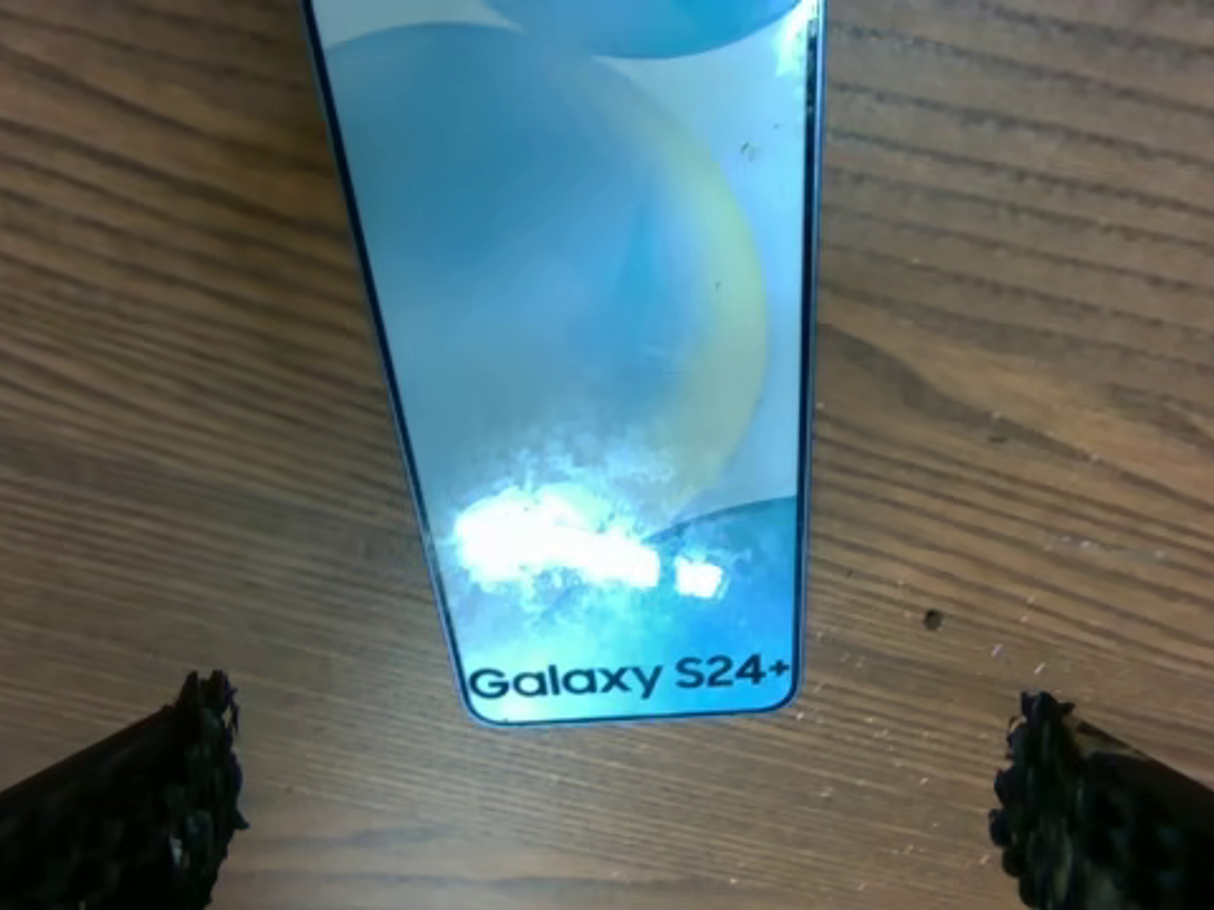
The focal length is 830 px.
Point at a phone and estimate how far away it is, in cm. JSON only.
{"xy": [593, 355], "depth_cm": 14.3}
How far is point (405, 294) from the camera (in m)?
0.138
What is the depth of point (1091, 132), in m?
0.135
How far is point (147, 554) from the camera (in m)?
0.173
